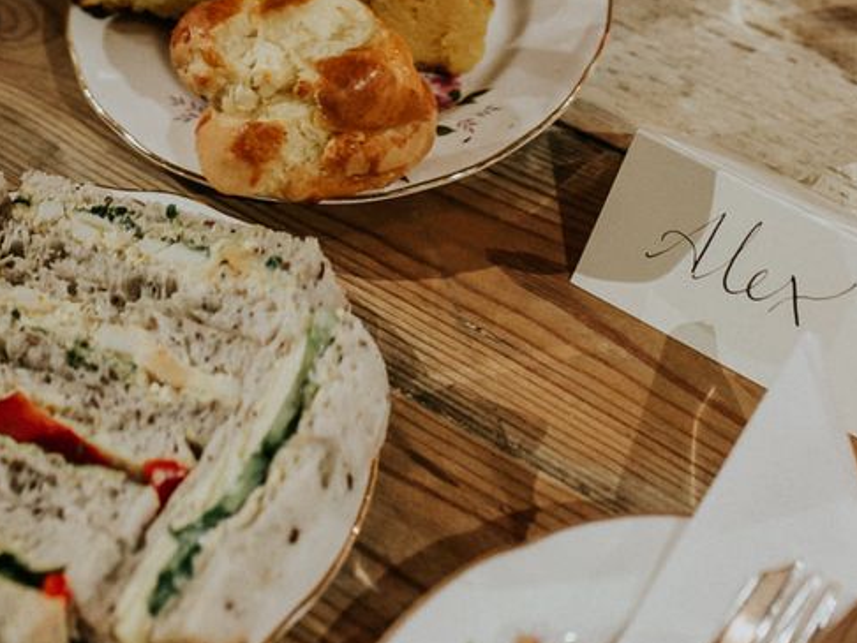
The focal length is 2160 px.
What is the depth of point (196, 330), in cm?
60.6
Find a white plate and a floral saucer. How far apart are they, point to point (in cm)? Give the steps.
White plate: pixel (473, 106), depth ≈ 69.4 cm
Floral saucer: pixel (565, 612), depth ≈ 56.8 cm
Gap in the image plane ≈ 13.1 cm
Depth gap = 69.4 - 56.8 = 12.6 cm
Total distance = √(gap in the image plane² + depth gap²) = √(13.1² + 12.6²) = 18.2 cm
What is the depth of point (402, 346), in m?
0.66
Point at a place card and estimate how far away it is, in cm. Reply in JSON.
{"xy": [782, 282], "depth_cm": 64.7}
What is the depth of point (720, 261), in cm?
65.3
